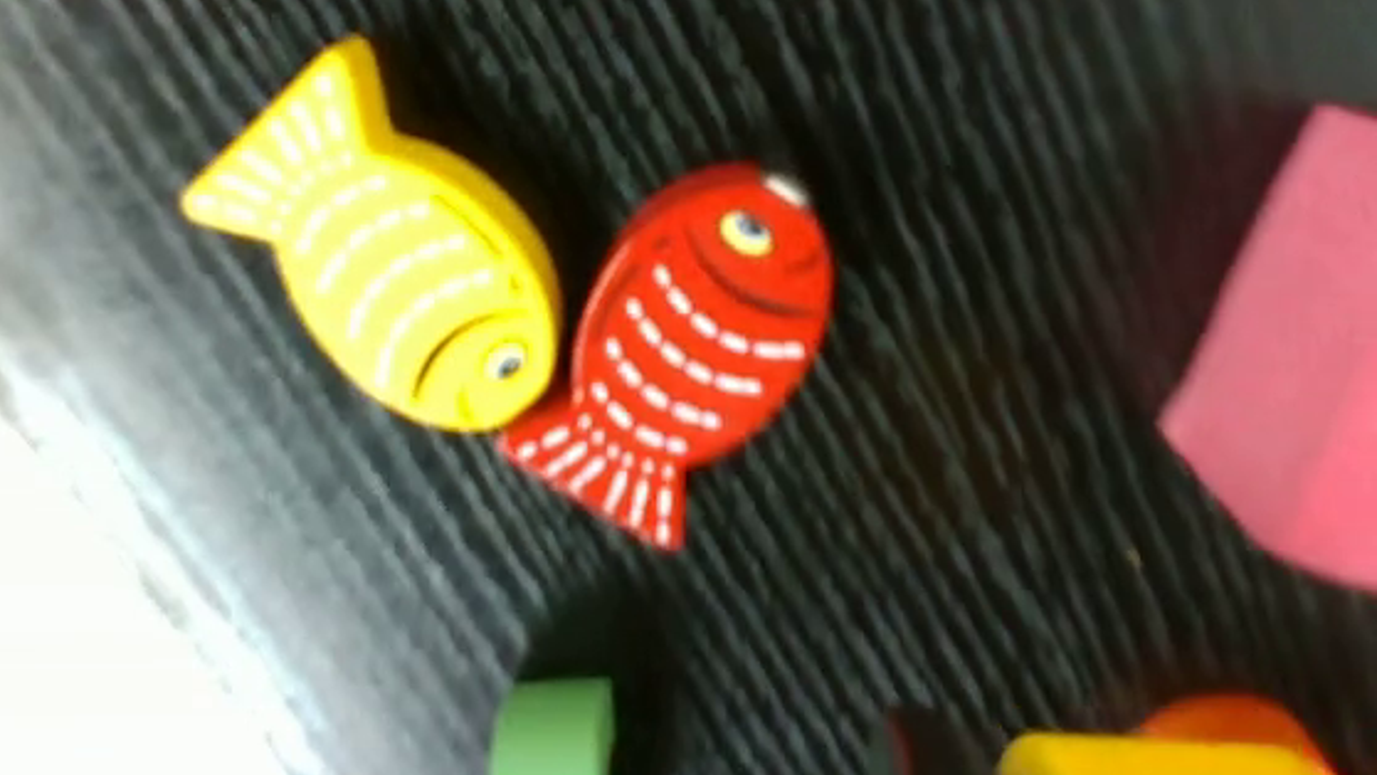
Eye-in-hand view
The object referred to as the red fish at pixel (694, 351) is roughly 4.2 centimeters long.
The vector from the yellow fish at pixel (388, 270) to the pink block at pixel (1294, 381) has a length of 8.9 centimeters.
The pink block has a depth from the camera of 14.4 centimeters.
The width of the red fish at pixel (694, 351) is 2.4 centimeters.
